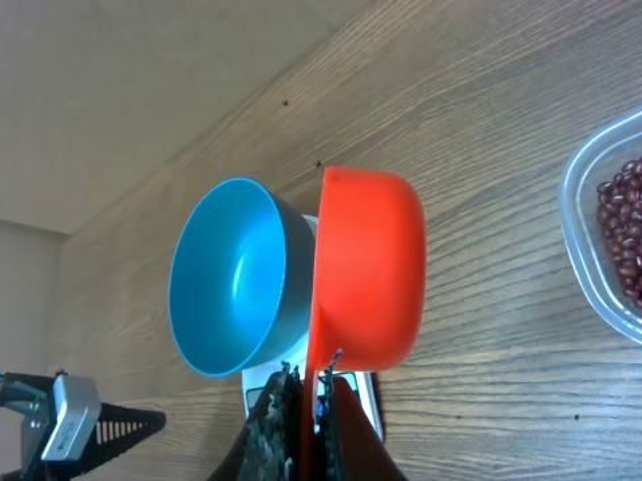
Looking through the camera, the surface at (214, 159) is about 61.0 cm away.
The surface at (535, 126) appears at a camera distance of 31.4 cm.
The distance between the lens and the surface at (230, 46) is 49.9 cm.
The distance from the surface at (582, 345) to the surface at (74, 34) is 55.2 cm.
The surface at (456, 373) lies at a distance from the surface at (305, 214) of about 22.3 cm.
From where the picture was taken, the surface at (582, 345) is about 26.6 cm away.
